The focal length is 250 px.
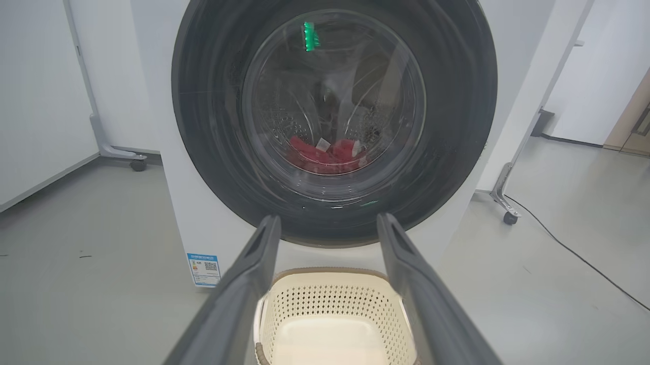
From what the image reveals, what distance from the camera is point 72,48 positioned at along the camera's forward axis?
841 mm

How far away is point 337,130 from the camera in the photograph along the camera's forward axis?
19.56 inches

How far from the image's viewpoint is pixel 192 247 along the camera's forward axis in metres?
0.52

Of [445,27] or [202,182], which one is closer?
[445,27]

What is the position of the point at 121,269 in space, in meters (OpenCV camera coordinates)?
(-0.529, 0.190, 0.630)

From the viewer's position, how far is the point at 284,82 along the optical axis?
41.8cm

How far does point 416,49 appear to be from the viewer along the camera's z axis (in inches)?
13.47

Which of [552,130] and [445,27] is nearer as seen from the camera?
[445,27]

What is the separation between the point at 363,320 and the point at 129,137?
46.44 inches

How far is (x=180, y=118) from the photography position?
34.5 cm

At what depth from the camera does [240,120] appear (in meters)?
0.40

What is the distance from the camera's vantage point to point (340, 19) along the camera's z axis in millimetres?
337

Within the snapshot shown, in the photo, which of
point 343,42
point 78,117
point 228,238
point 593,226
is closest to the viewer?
point 343,42

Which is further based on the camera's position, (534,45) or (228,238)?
(228,238)

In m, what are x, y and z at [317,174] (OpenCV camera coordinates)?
(-0.014, -0.049, 0.522)

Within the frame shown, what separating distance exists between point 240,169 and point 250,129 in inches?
2.80

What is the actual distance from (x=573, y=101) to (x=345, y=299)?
3327 mm

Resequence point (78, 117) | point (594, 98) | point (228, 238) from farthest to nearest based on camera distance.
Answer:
point (594, 98), point (78, 117), point (228, 238)

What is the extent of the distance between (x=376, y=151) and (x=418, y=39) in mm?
203

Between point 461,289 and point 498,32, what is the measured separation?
2.168ft

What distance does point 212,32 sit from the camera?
12.05 inches

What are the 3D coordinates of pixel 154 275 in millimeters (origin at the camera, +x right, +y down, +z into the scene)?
(-439, 201, 629)

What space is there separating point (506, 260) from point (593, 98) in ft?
9.34
